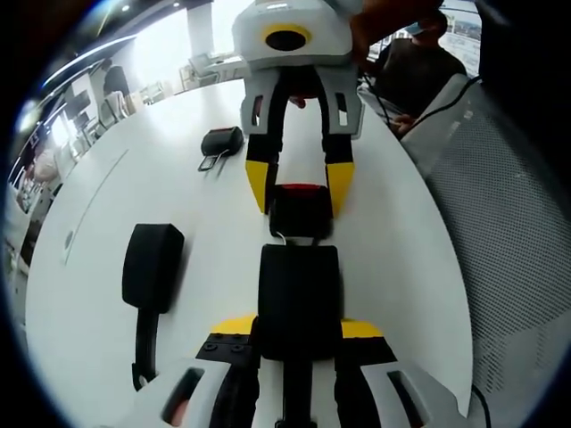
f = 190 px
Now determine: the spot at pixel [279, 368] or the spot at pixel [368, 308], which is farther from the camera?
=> spot at pixel [368, 308]
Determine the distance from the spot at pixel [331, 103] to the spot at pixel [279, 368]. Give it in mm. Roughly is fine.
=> 194
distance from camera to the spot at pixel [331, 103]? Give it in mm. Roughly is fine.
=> 118
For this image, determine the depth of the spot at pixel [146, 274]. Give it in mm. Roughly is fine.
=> 111
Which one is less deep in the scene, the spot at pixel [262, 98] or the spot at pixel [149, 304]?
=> spot at pixel [149, 304]
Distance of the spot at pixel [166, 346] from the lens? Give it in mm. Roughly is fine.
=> 103
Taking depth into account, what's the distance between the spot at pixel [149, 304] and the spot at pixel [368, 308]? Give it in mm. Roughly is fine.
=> 168
